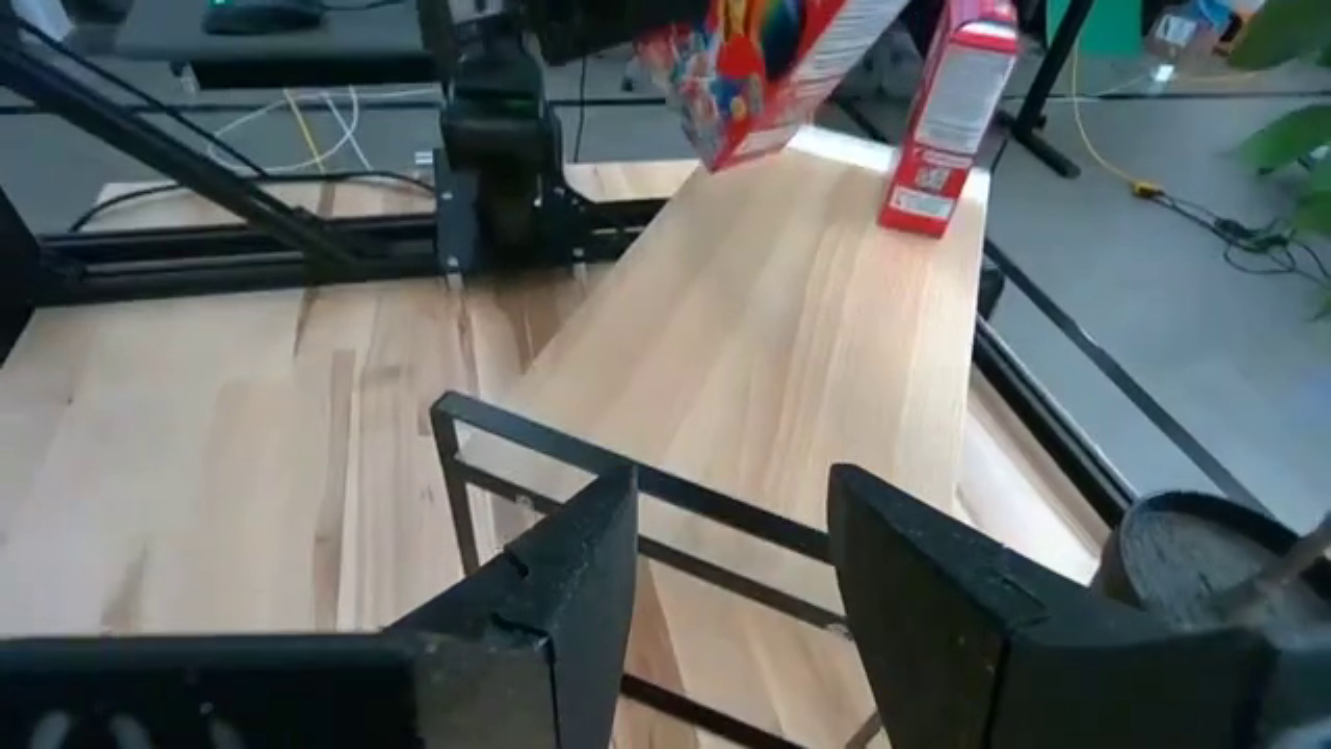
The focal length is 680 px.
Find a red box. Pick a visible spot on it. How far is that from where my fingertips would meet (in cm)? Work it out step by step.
Where the fingertips would meet: pixel (743, 491), depth ≈ 10.9 cm
Red box: pixel (972, 50), depth ≈ 35.4 cm
Ahead = object depth - fingertip depth = 35.4 - 10.9 = 24.5 cm
Right of the fingertips ≈ 14.4 cm
Down from the fingertips ≈ -19.0 cm
Total distance = √(ahead² + right² + down²) = √(24.5² + 14.4² + (-19.0)²) = 34.2 cm
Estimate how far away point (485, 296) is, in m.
0.578
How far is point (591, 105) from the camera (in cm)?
280.1
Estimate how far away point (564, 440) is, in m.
0.270
